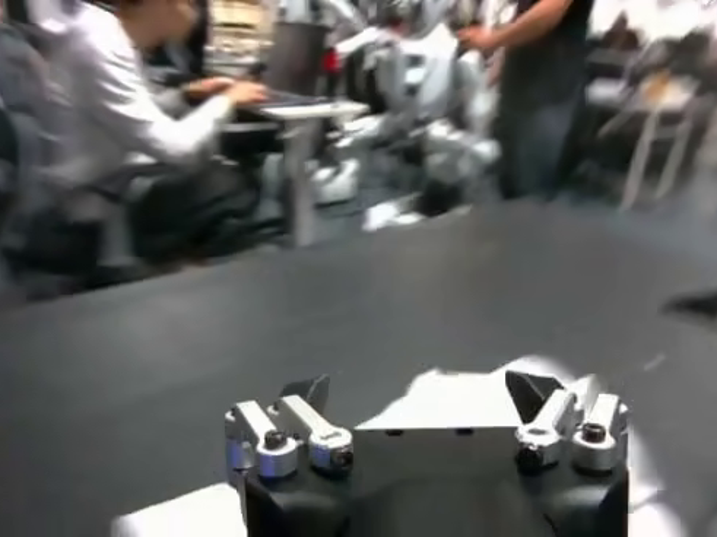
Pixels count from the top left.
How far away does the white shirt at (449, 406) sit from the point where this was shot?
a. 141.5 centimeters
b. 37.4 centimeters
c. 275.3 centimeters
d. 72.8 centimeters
b. 37.4 centimeters
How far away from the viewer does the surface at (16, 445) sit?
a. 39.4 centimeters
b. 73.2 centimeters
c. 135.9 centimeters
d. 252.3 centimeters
a. 39.4 centimeters
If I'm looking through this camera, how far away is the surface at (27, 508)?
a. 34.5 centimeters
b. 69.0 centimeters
a. 34.5 centimeters
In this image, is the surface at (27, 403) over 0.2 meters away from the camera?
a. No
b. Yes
b. Yes
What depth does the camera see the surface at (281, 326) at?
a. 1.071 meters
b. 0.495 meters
b. 0.495 meters
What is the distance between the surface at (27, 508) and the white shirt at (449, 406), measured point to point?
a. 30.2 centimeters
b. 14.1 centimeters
a. 30.2 centimeters
